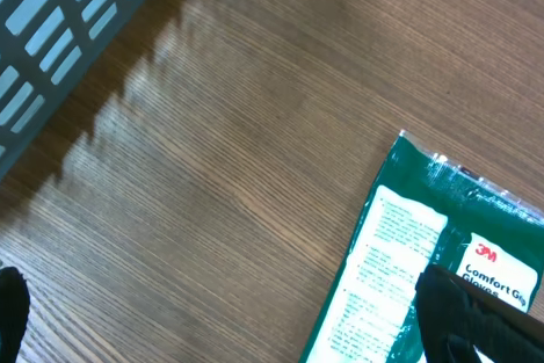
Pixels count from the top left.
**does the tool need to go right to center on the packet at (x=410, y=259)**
Yes.

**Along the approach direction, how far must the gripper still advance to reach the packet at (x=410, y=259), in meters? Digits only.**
0.129

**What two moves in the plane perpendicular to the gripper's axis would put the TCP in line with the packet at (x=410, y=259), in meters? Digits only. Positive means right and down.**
(0.127, 0.105)

